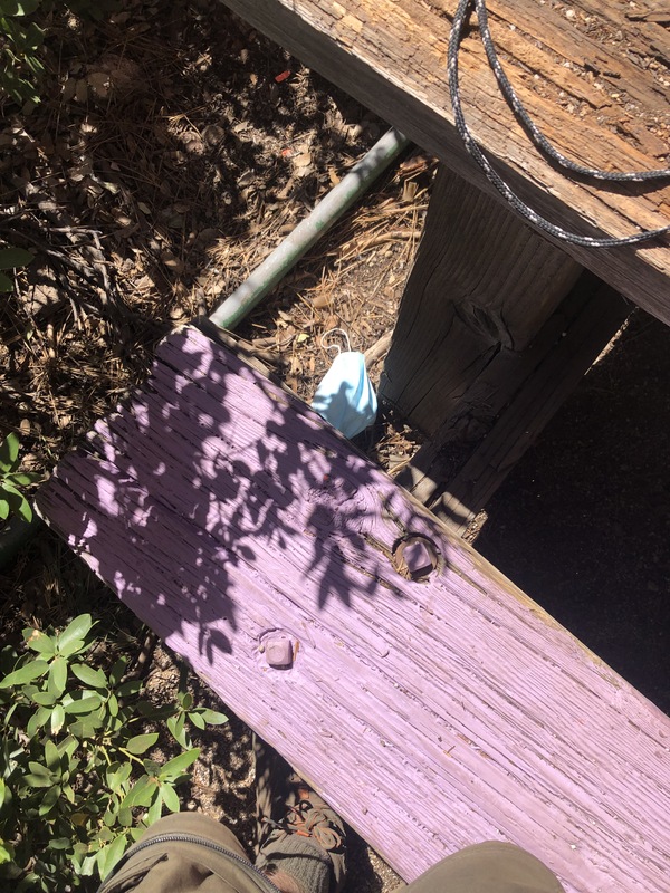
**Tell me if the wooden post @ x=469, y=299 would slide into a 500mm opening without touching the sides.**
yes

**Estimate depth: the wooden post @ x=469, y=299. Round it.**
1.25m or so.

